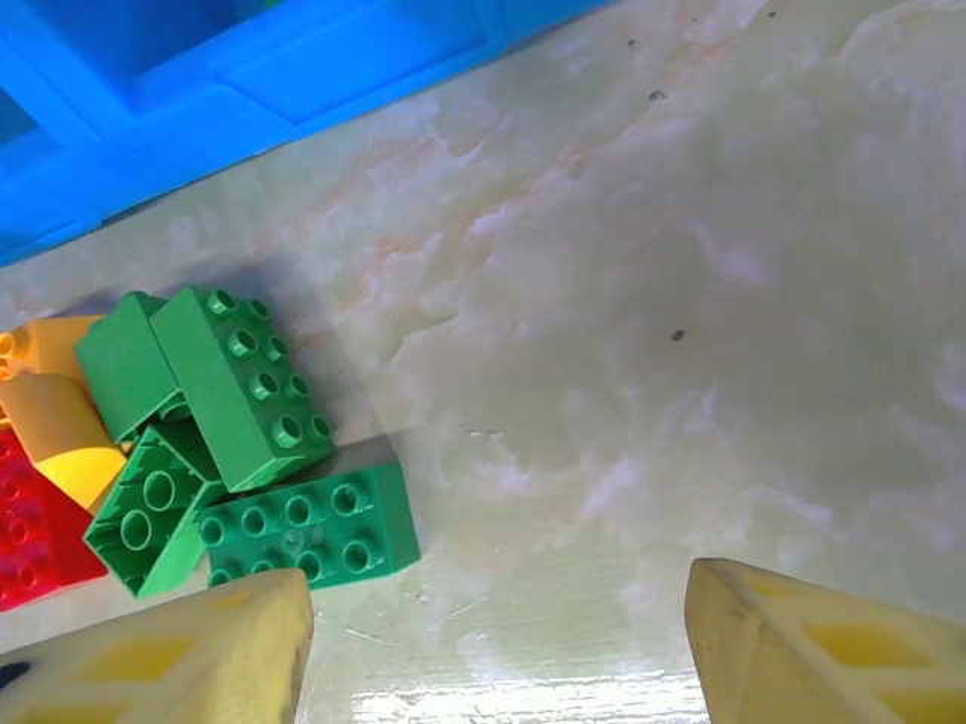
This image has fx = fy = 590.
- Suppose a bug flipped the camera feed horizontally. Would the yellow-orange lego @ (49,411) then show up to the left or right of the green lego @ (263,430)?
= right
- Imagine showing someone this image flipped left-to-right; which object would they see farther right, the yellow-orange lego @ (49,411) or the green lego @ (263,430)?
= the yellow-orange lego
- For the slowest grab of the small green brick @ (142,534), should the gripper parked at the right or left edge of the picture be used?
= right
